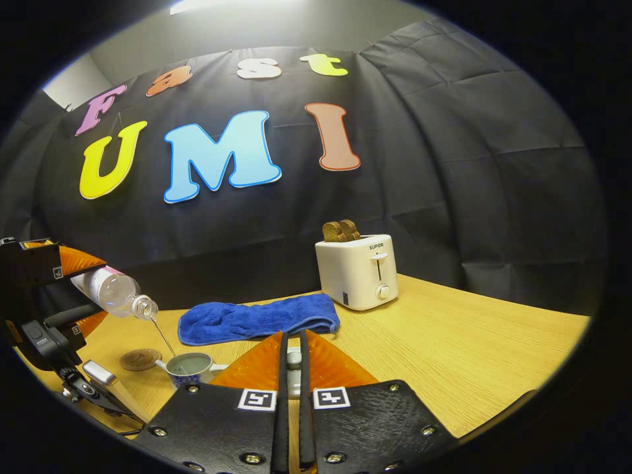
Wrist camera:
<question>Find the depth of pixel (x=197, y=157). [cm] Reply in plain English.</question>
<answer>Looks like 55 cm.</answer>
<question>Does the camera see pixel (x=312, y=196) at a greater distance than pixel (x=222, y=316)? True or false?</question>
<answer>true</answer>
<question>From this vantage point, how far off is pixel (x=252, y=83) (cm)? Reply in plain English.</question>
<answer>Looks like 62 cm.</answer>
